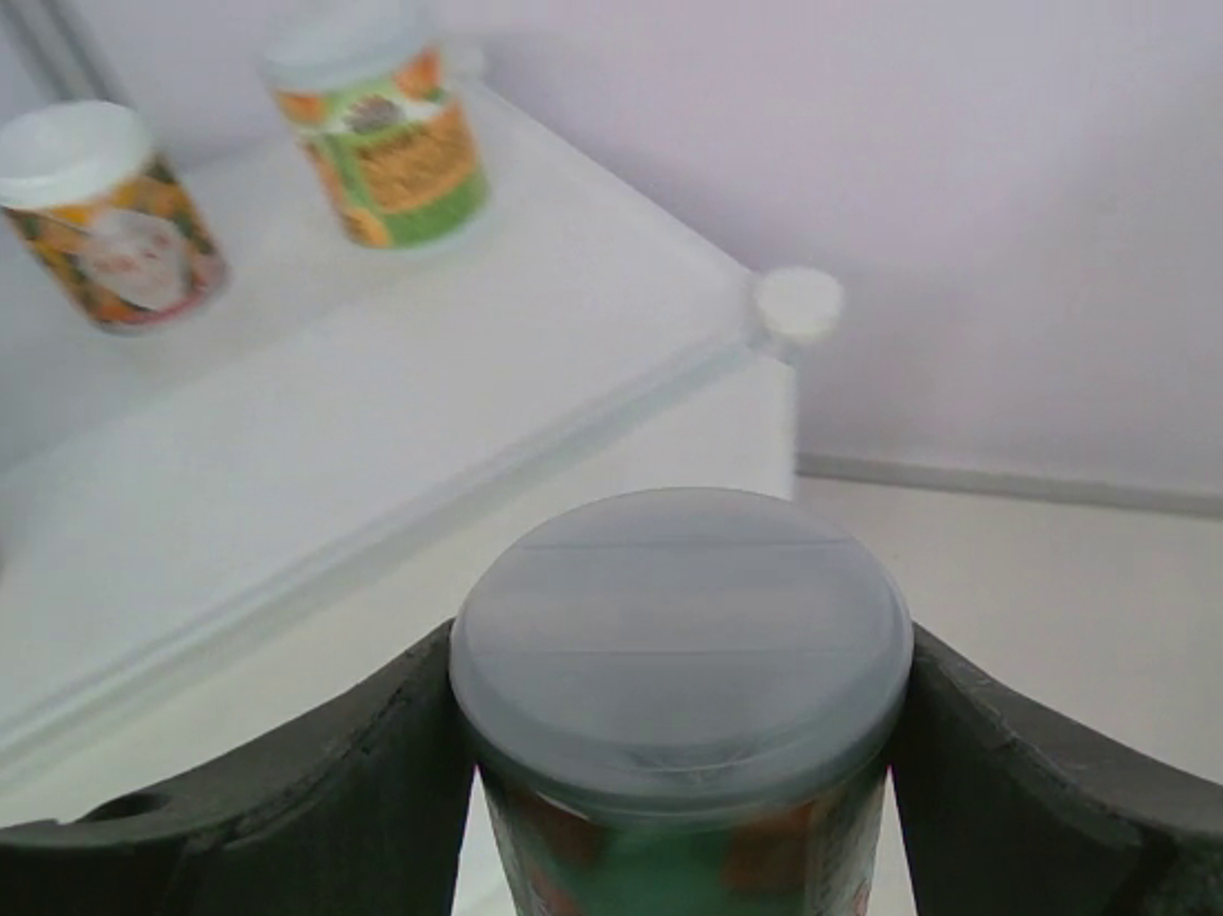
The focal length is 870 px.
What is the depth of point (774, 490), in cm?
42.1
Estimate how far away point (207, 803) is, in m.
0.07
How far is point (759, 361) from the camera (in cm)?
35.0
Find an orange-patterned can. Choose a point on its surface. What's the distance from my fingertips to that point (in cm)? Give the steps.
Where the fingertips would meet: pixel (682, 643), depth ≈ 14.9 cm
Orange-patterned can: pixel (78, 178), depth ≈ 33.2 cm
Forward = object depth − fingertip depth = 33.2 − 14.9 = 18.3 cm
Right of the fingertips ≈ -23.7 cm
Down from the fingertips ≈ -15.7 cm
Straight-line distance = √(forward² + right² + down²) = √(18.3² + (-23.7)² + (-15.7)²) = 33.8 cm
